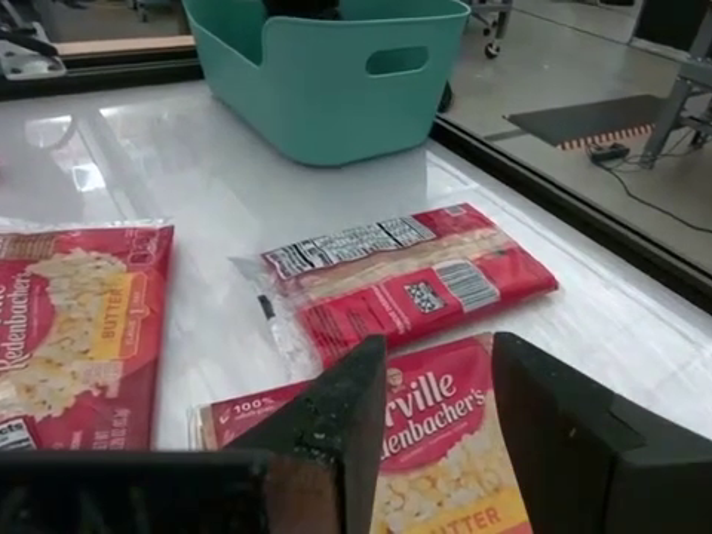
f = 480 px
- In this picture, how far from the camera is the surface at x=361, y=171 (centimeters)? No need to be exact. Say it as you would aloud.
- Forty-one centimetres
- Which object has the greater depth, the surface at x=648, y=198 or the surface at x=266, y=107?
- The surface at x=648, y=198
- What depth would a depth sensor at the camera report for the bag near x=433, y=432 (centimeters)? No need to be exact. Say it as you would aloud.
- Twenty centimetres
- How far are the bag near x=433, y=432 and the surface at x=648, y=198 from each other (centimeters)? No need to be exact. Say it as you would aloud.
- Two hundred forty-seven centimetres
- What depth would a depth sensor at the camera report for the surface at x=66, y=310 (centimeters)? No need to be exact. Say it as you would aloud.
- Twenty-five centimetres
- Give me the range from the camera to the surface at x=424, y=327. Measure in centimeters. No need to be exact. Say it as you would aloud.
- Twenty-six centimetres
